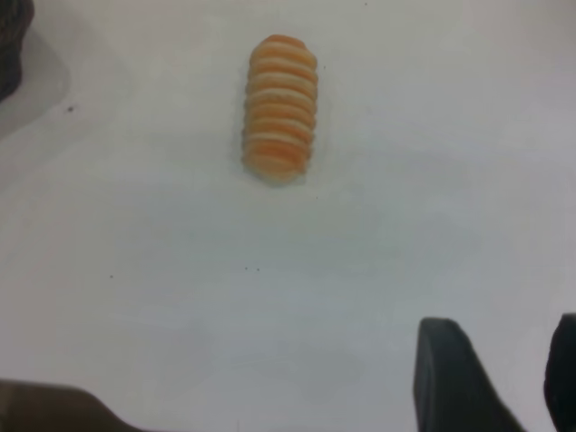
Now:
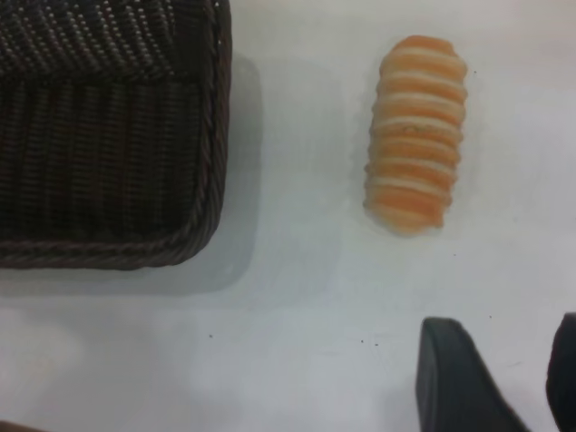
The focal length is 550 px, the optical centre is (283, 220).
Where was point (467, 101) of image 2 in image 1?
[318, 84]
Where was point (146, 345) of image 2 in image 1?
[48, 287]
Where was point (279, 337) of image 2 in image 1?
[173, 271]
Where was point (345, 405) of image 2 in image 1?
[232, 320]
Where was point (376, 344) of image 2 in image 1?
[257, 270]
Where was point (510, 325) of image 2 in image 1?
[360, 248]
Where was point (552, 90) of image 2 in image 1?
[382, 80]
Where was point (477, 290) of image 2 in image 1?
[335, 224]
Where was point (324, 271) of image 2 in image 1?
[211, 217]
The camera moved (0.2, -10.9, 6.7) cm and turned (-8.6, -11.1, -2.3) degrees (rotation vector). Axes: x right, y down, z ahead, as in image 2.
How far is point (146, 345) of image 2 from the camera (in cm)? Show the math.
Same point in image 1: (48, 287)
Lens distortion: small
With the camera's turn undone = (48, 287) rotated by (8.6, 11.1, 2.3) degrees = (166, 196)
Parallax in y = 196 − 345 = -149 px
Pixels from centre = 196 − 220 = -24 px
Depth = (focal length × move down − pixels from centre × move ahead) / parallax = (550 × (-10.9) − (-24) × 6.7) / (-149) = (-5995 − (-160.8)) / (-149) = -5834.2 / (-149) = 39.2 cm
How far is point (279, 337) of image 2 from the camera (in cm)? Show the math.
Same point in image 1: (173, 271)
Lens distortion: small
With the camera's turn undone = (173, 271) rotated by (8.6, 11.1, 2.3) degrees = (281, 186)
Parallax in y = 186 − 337 = -151 px
Pixels from centre = 186 − 220 = -34 px
Depth = (focal length × move down − pixels from centre × move ahead) / parallax = (550 × (-10.9) − (-34) × 6.7) / (-151) = (-5995 − (-227.8)) / (-151) = -5767.2 / (-151) = 38.2 cm
